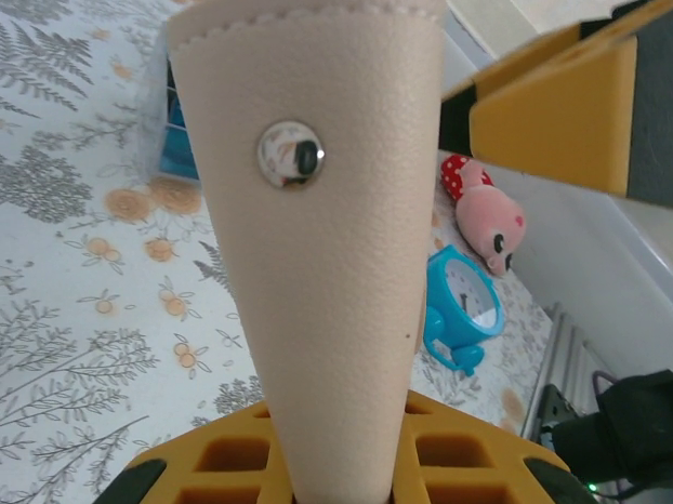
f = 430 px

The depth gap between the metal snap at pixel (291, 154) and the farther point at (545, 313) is 68.7 centimeters.
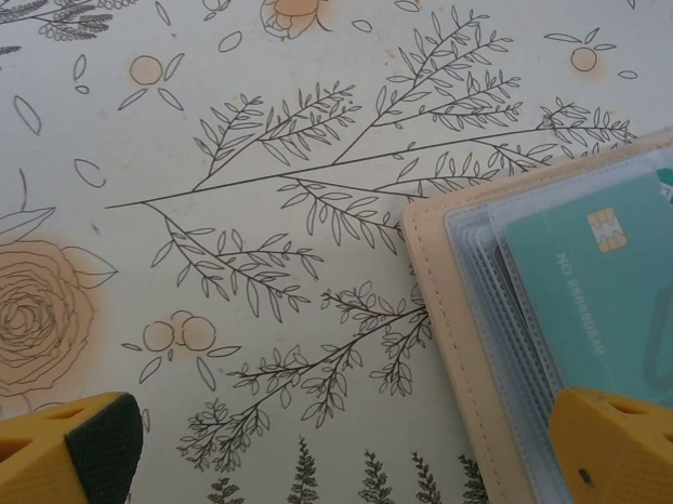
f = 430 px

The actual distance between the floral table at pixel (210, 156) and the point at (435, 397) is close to 9.2 centimeters.
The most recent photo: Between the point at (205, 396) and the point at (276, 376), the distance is 2.0 centimeters.
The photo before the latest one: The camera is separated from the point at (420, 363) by 40.7 centimeters.
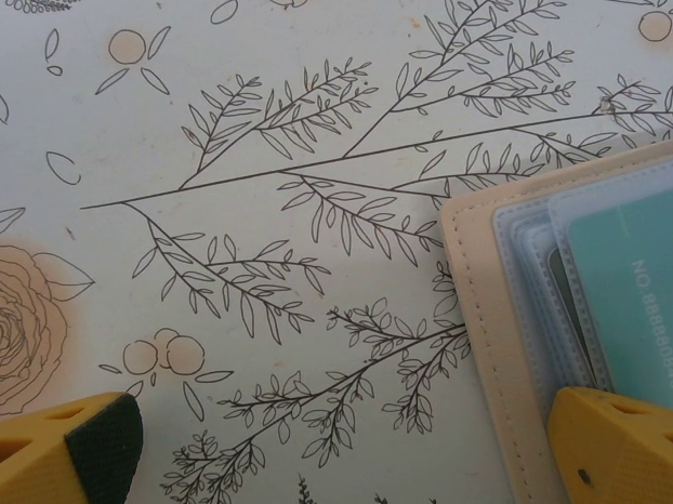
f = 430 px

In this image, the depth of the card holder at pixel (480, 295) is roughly 9.9 centimeters.
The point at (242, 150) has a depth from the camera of 10.4 centimeters.
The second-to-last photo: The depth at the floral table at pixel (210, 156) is 12.1 centimeters.
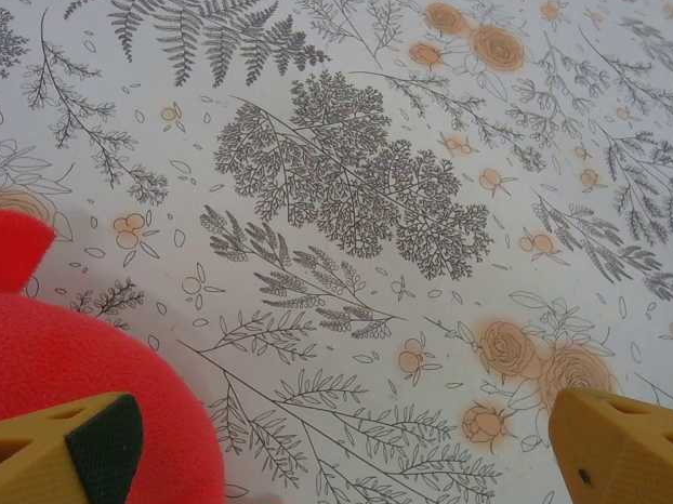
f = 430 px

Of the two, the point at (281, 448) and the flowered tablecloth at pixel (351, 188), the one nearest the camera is the point at (281, 448).
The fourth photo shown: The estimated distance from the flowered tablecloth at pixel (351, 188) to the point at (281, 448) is 13.1 centimeters.
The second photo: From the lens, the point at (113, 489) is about 8.4 centimeters away.
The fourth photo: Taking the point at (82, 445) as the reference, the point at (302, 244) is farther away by 13.8 centimeters.
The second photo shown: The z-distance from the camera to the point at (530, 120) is 12.8 centimeters.
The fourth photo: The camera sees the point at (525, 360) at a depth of 21.5 centimeters.
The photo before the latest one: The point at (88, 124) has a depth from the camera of 10.4 centimeters.
